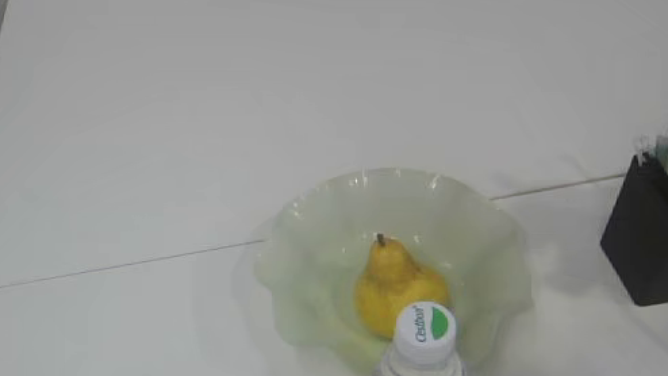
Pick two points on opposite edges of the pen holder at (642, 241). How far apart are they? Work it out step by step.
Actual size: about 11.5 cm
Edge pixels: (641, 162), (641, 304)
Size in the image = 304 - 162 = 142 px
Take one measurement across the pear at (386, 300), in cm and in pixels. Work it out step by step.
Actual size: about 6.6 cm
Edge pixels: (367, 325), (418, 262)
Size in the image = sqrt((418 - 367)^2 + (325 - 262)^2) = 81 px
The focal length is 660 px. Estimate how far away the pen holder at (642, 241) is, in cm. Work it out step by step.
Distance from the camera = focal length * actual size / size in the image = 660 * 11.5 / 142 = 53.5 cm
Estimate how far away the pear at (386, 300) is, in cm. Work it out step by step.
Distance from the camera = focal length * actual size / size in the image = 660 * 6.6 / 81 = 53.8 cm
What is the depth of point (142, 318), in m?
0.612
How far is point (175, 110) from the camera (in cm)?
80.7
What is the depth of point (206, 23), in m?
0.918
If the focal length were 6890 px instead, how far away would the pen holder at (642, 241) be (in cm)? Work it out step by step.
Distance from the camera = focal length * actual size / size in the image = 6890 * 11.5 / 142 = 558.0 cm
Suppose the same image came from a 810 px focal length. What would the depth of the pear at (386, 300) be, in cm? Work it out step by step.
Distance from the camera = focal length * actual size / size in the image = 810 * 6.6 / 81 = 66.0 cm
